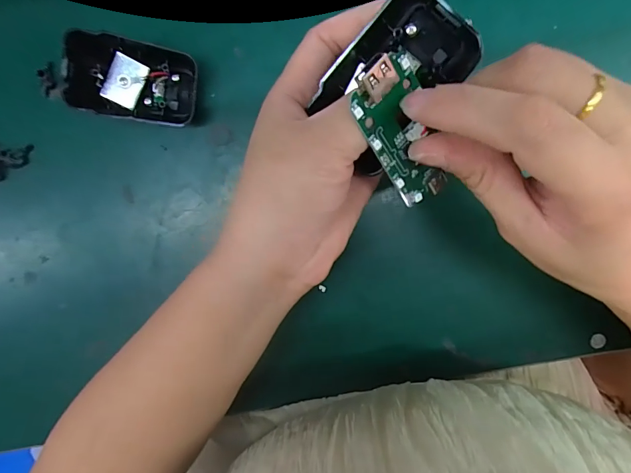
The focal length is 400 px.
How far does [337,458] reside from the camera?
0.173 m

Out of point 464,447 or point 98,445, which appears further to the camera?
point 98,445

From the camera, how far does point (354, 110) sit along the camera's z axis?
0.142m

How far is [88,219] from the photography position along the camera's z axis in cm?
27.0

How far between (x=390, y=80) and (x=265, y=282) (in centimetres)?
9.2

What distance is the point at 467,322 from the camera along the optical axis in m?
0.274

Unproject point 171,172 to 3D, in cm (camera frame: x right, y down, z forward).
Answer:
(-9.7, -4.3, 26.6)

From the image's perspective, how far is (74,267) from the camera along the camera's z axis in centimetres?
28.2

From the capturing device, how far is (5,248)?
278 millimetres

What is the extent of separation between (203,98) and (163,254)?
0.109 meters

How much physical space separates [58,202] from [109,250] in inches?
1.86

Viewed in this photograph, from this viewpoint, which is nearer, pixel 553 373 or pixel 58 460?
pixel 58 460

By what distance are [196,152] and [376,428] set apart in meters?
0.198

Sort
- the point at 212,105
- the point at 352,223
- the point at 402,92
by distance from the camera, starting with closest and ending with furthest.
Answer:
the point at 402,92 → the point at 352,223 → the point at 212,105

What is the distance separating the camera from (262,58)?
0.254m

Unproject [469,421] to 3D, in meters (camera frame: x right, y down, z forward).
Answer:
(0.067, 0.080, 0.172)

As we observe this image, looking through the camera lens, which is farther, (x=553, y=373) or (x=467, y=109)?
(x=553, y=373)

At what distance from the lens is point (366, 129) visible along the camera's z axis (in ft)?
0.488

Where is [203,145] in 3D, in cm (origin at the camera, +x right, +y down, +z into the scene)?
(-7.5, -6.0, 26.4)

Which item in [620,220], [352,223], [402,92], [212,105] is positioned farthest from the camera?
[212,105]

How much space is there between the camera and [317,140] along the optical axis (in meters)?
0.146

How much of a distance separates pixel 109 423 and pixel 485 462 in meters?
0.183

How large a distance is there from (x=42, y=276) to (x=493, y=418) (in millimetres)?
293
